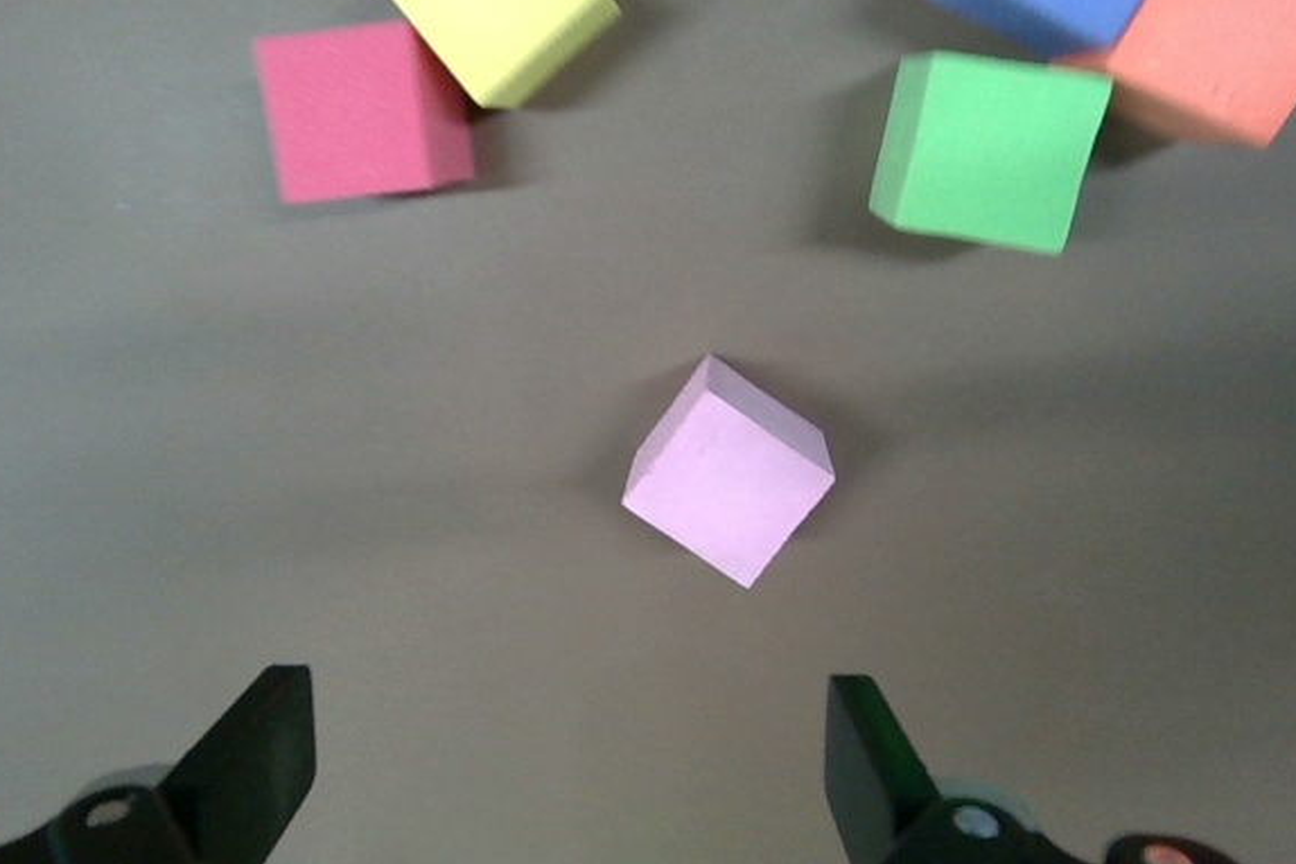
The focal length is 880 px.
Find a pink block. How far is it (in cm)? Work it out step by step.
Position in the image: (364, 107)
Edges: (354, 28), (374, 194)
Span in the image = sqrt((374 - 354)^2 + (194 - 28)^2) = 167 px
Real span ≈ 5.9 cm
Distance from the camera = focal length * real span / span in the image = 880 * 5.9 / 167 = 31.1 cm
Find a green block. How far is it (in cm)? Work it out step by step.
Position in the image: (987, 147)
Edges: (974, 240), (1004, 62)
Span in the image = sqrt((1004 - 974)^2 + (240 - 62)^2) = 181 px
Real span ≈ 6.0 cm
Distance from the camera = focal length * real span / span in the image = 880 * 6.0 / 181 = 29.2 cm
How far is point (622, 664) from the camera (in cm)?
44.4
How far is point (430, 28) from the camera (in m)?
0.308
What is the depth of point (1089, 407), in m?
0.382
